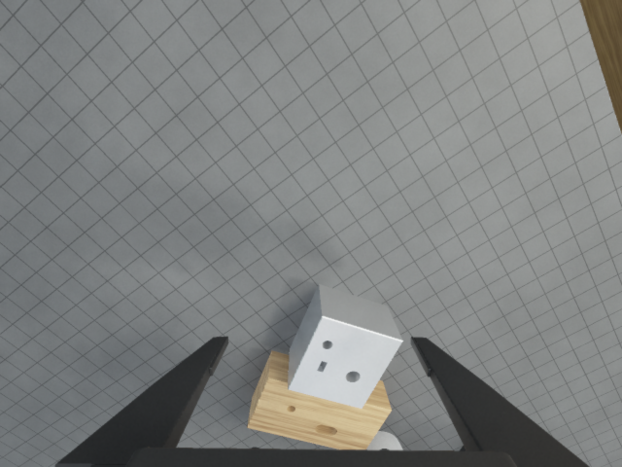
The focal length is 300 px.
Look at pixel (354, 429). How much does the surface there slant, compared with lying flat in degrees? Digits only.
0

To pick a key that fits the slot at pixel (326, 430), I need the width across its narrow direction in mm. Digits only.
9

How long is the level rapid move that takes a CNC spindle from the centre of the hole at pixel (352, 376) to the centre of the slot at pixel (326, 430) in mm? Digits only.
67

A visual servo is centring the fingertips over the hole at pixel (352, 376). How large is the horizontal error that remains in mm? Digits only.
57

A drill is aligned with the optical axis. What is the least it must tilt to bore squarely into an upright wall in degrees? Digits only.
69

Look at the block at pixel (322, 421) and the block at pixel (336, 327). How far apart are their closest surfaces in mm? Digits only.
6

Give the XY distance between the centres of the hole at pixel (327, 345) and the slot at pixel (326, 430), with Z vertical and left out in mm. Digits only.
91

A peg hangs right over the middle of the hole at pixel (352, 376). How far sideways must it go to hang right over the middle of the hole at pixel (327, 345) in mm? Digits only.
32

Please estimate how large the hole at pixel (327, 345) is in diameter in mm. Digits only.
7

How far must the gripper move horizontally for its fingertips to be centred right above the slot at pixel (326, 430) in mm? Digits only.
116

